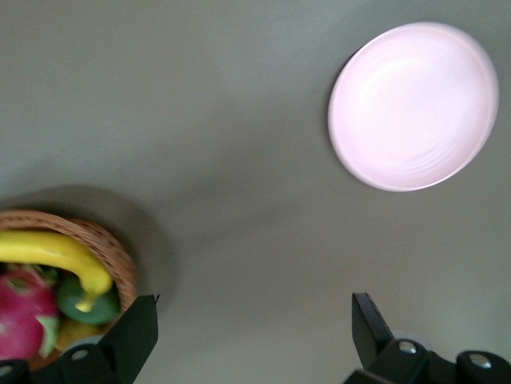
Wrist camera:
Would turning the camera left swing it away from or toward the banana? toward
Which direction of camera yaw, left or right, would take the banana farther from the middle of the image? right
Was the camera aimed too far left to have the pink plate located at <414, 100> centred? yes
